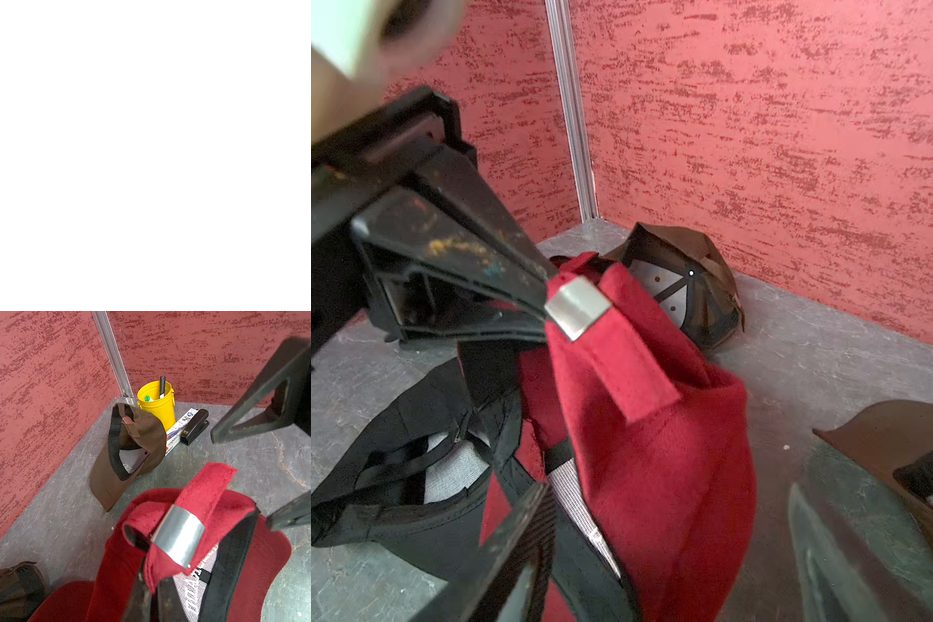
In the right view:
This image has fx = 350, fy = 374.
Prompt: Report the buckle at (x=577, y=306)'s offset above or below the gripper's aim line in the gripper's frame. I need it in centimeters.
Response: up by 3.3

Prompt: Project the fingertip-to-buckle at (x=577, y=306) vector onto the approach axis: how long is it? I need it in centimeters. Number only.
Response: 4.7

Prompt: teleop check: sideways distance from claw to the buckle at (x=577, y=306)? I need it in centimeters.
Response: left by 3.8

